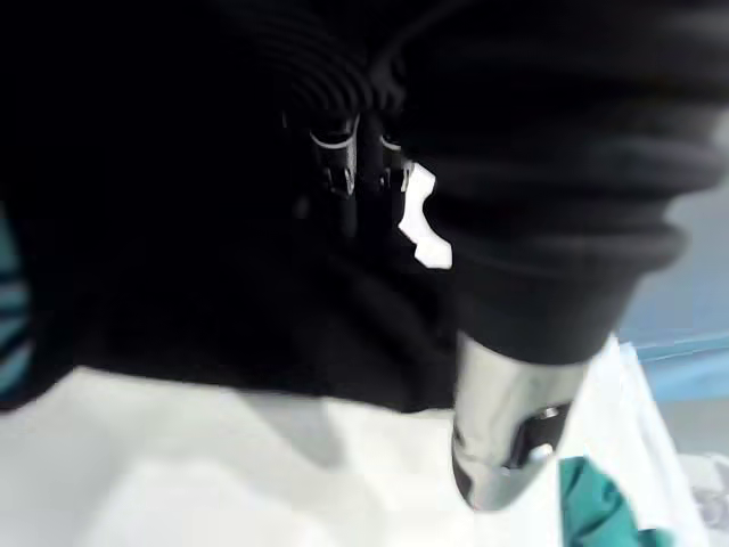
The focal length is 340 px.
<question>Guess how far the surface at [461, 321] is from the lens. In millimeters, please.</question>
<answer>~74 mm</answer>
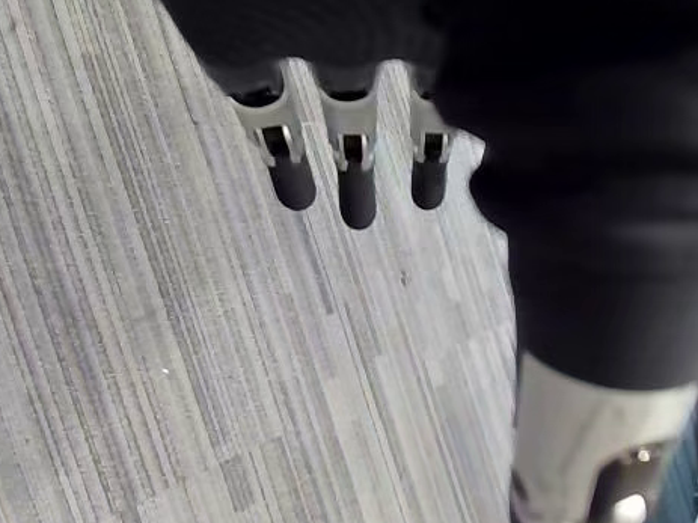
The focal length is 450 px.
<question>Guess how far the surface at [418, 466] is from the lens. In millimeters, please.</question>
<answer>~821 mm</answer>
